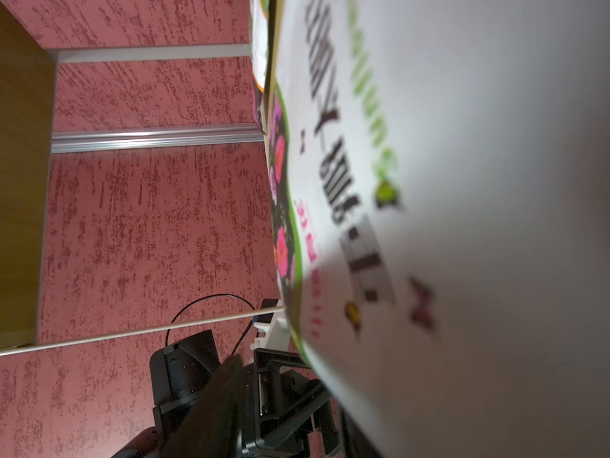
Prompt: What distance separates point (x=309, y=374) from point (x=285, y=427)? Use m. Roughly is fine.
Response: Around 0.26 m

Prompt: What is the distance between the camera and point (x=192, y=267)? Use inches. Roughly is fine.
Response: Around 23 in

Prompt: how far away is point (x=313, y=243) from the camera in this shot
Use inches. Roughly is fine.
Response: Around 3 in

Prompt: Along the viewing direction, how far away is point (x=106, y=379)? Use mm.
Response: Around 498 mm

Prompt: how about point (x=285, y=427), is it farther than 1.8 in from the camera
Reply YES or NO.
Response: YES

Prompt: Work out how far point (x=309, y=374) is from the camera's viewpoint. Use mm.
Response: Around 300 mm

